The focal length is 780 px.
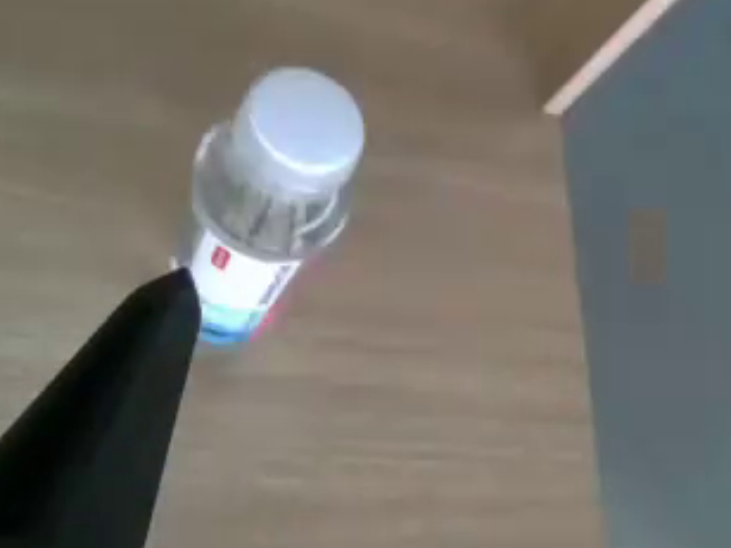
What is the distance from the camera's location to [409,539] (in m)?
0.42

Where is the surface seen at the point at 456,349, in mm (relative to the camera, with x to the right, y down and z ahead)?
(57, 47, 476)

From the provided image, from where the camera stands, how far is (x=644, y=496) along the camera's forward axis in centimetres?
132.9

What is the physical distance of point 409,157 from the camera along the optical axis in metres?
0.52

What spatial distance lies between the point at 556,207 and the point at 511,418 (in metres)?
0.16

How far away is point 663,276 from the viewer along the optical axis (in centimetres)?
147.8

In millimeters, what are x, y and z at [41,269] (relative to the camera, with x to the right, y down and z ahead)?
(-162, -2, 410)

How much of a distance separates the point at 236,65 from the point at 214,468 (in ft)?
0.82

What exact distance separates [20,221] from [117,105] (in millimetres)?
89

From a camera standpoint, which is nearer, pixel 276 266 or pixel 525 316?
pixel 276 266

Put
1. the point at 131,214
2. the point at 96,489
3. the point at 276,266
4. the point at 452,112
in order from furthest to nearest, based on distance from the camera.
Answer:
the point at 452,112 > the point at 131,214 > the point at 276,266 > the point at 96,489

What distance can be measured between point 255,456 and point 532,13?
15.89 inches

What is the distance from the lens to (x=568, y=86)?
0.57m

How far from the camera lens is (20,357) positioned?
0.39 m

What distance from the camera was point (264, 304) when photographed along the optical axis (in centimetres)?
33.2

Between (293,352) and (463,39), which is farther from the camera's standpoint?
(463,39)

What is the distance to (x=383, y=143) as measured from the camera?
0.52 m

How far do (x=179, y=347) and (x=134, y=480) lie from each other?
25 millimetres

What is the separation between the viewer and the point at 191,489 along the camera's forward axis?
1.283ft

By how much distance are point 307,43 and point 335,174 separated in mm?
288

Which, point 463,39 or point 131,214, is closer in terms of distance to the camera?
point 131,214

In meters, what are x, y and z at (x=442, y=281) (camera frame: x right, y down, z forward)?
(0.050, 0.005, 0.493)

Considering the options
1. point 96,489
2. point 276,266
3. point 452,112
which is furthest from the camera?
point 452,112
